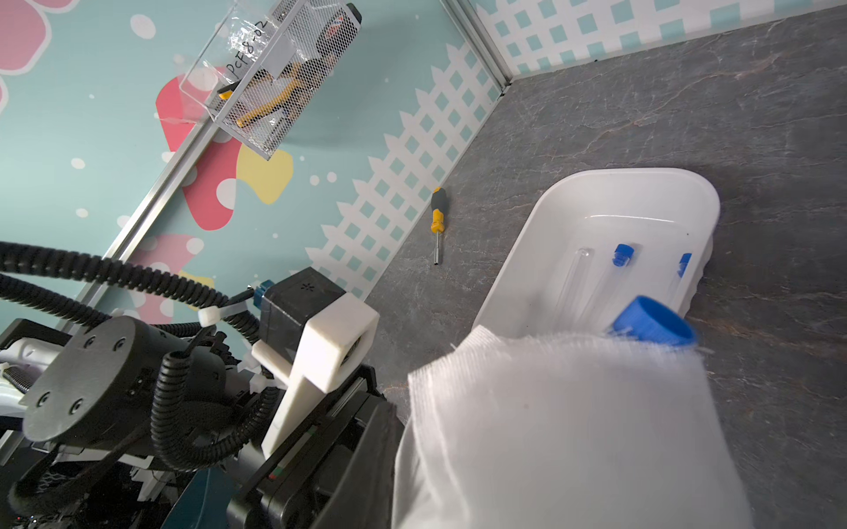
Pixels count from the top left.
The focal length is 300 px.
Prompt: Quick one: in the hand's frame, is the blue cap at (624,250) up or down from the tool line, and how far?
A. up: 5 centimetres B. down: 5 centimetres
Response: B

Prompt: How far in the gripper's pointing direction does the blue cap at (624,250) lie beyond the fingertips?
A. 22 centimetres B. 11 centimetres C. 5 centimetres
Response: A

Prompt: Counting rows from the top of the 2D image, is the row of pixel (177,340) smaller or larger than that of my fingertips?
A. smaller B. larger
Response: A

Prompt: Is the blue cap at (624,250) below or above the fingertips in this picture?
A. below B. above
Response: B

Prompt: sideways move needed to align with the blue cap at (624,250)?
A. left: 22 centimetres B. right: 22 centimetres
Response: B

